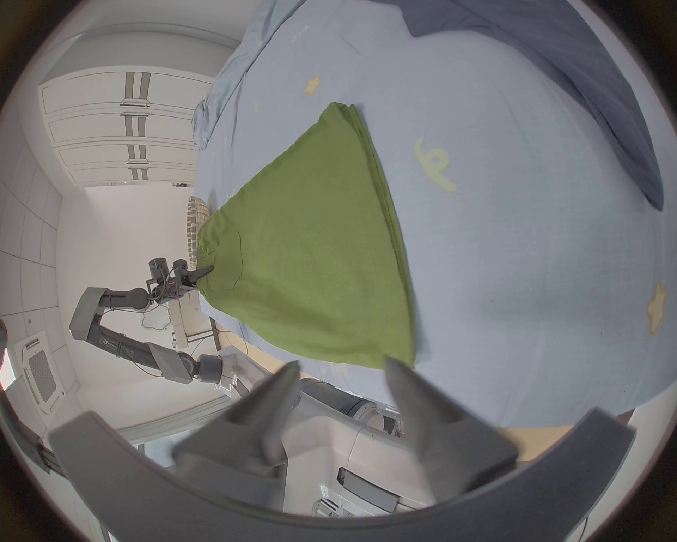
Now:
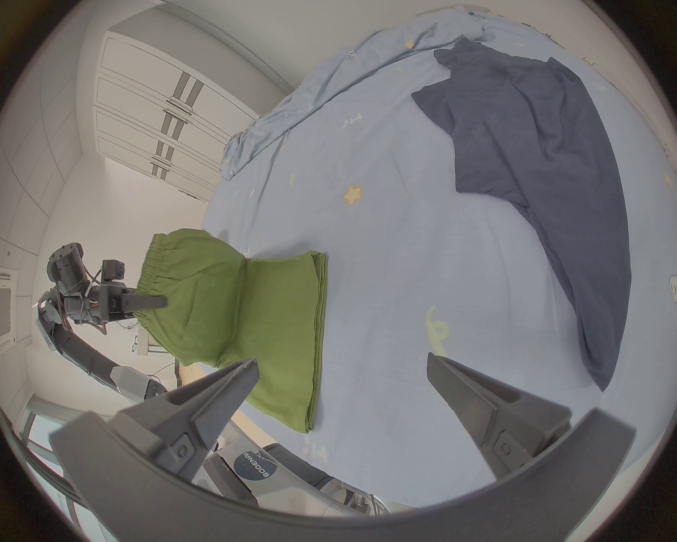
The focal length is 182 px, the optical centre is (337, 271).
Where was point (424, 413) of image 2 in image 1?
[446, 273]
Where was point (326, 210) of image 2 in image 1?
[291, 110]
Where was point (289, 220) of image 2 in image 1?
[261, 140]
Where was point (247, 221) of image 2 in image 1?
[227, 168]
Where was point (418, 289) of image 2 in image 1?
[397, 128]
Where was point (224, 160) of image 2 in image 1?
[195, 132]
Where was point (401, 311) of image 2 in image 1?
[385, 158]
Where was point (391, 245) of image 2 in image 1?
[358, 103]
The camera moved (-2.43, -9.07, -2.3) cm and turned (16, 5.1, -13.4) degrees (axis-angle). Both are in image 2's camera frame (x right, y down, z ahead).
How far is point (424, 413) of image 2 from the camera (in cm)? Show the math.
Same point in image 1: (446, 273)
Lens distortion: too large to triangulate
Depth by eye ≈ 14.6 cm
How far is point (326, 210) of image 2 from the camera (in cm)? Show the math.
Same point in image 1: (291, 110)
Lens distortion: too large to triangulate
Depth by eye ≈ 30.9 cm
